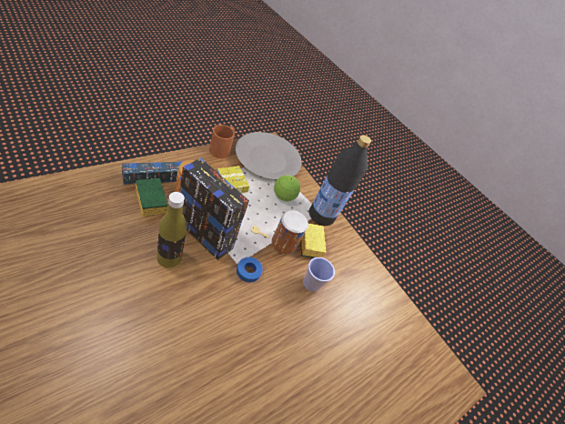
excess range of the mug near (219, 144) relative to point (316, 270) (centimeters)	16
farther object (point (105, 136) | the box near (149, 171))	point (105, 136)
point (338, 189) z distance from camera (centimeters)	106
